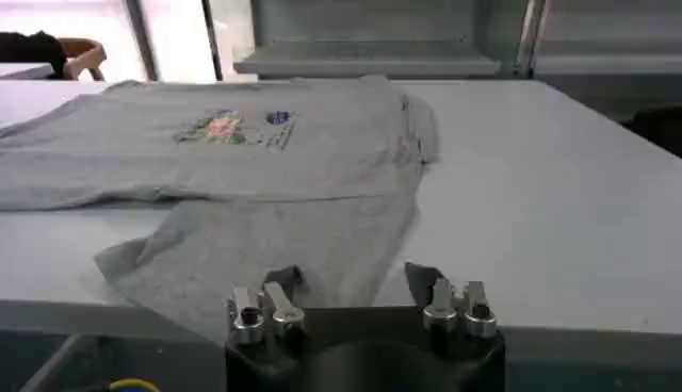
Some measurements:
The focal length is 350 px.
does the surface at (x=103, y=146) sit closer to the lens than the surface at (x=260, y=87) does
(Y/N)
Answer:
Y
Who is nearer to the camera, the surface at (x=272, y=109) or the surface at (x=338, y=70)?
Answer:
surface at (x=272, y=109)
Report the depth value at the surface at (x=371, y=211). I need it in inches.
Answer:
11.4
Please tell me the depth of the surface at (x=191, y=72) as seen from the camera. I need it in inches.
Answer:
71.7
